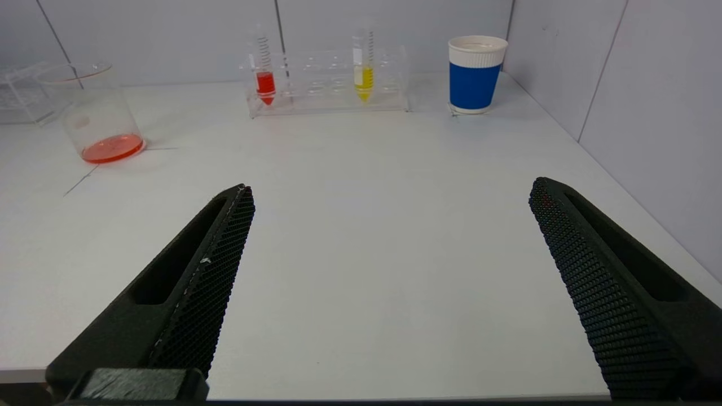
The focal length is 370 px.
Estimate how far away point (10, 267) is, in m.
0.313
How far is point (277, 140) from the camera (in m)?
0.486
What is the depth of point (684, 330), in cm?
6.8
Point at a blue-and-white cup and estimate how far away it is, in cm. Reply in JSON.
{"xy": [477, 51], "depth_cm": 46.3}
